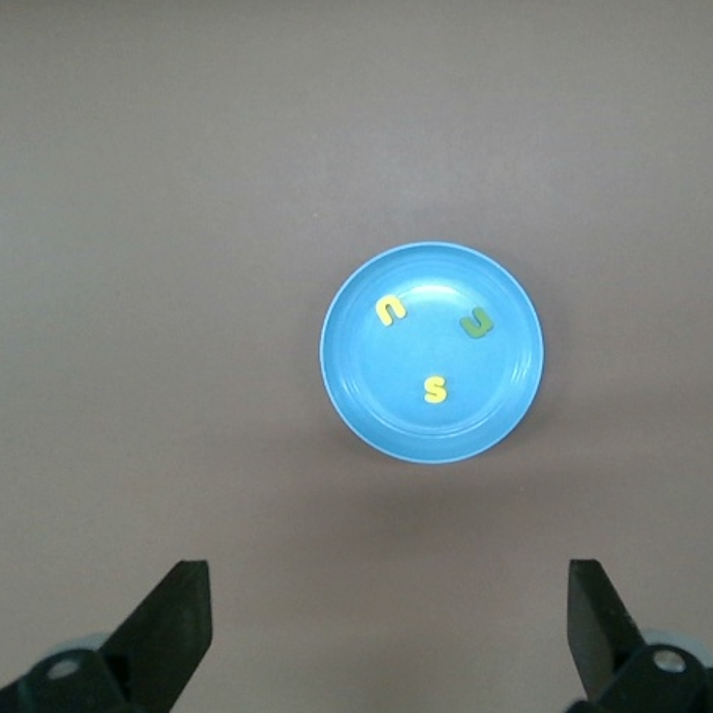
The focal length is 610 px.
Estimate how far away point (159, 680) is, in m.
0.122
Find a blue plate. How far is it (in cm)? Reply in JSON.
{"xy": [380, 384], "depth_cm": 55.8}
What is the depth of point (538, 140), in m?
0.540
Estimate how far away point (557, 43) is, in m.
0.531
